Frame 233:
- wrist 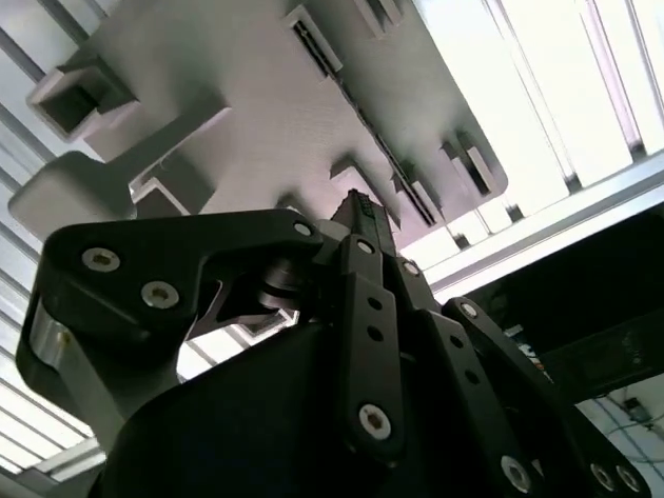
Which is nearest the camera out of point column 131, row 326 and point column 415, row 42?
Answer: Point column 131, row 326.
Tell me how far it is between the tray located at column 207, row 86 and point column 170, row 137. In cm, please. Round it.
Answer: 7 centimeters.
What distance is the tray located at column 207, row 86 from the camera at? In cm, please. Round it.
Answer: 24 centimeters.
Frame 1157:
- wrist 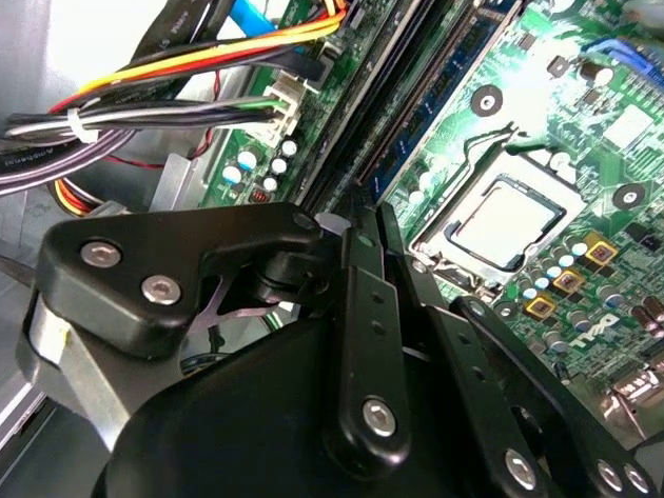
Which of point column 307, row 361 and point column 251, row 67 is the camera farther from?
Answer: Point column 251, row 67.
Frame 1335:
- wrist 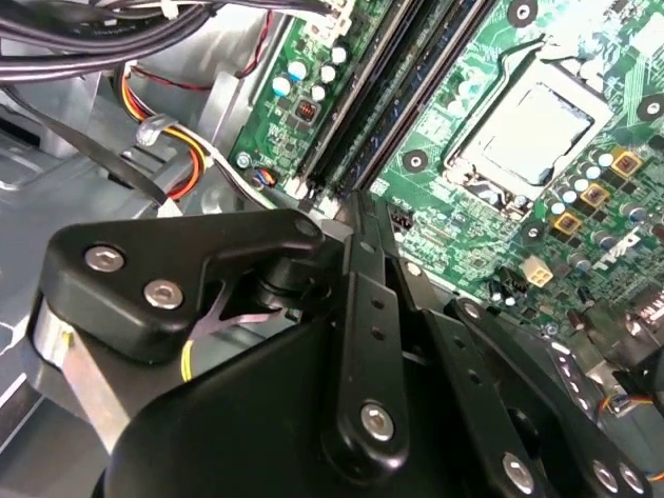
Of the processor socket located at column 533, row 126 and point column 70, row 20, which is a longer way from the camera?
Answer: The processor socket located at column 533, row 126.
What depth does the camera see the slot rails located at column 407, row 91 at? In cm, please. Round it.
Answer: 18 centimeters.
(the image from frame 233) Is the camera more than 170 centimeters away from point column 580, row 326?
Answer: No.
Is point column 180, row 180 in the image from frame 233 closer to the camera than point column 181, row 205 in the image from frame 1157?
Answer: No.
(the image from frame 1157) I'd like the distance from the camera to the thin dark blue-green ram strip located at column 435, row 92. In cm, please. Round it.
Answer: 15 centimeters.
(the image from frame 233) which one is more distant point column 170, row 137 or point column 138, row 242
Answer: Point column 170, row 137.
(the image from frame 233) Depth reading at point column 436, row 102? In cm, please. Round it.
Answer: 24 centimeters.
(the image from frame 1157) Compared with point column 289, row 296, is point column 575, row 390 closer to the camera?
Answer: No.
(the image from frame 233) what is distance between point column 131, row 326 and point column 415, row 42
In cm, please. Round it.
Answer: 21 centimeters.
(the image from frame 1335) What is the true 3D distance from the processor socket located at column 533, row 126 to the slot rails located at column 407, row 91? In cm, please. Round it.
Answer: 6 centimeters.
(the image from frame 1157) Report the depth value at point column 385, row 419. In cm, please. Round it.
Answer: 7 centimeters.
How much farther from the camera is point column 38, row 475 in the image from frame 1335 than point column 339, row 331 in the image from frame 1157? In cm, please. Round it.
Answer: 8 centimeters.
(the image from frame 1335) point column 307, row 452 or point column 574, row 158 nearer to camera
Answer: Point column 307, row 452.
